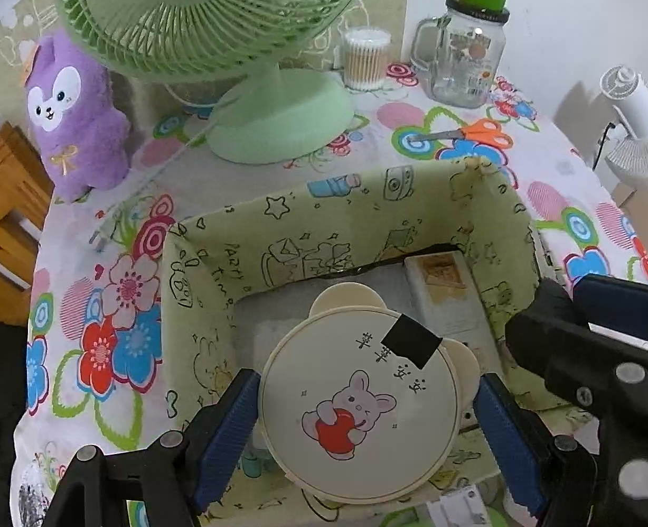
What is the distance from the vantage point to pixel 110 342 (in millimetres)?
238

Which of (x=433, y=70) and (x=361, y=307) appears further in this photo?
(x=433, y=70)

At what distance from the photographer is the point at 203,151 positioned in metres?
0.337

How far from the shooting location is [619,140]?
42.4 cm

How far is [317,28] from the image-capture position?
0.632 feet

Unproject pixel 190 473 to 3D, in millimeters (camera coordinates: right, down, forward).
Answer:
(-35, 51, 64)

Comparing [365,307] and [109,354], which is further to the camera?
[109,354]

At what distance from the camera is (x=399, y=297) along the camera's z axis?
226 millimetres

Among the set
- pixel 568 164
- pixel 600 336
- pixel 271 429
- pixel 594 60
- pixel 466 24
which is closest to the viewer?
pixel 600 336

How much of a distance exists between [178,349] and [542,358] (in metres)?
0.144

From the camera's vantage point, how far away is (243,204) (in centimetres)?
16.4

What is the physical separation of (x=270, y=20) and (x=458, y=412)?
232 millimetres

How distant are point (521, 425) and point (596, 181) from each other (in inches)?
15.08

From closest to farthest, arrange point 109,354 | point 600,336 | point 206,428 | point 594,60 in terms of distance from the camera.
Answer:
1. point 600,336
2. point 206,428
3. point 109,354
4. point 594,60

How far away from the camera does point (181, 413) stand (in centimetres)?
11.9

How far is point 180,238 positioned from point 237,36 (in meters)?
0.134

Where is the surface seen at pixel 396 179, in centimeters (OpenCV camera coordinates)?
(3.8, -4.5, 16.6)

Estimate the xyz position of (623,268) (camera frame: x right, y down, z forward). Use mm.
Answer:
(306, -2, 228)

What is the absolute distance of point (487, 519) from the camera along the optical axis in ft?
0.354

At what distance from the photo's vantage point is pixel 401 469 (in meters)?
0.094

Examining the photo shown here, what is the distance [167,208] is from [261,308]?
162 mm

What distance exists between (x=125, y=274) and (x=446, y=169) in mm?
283
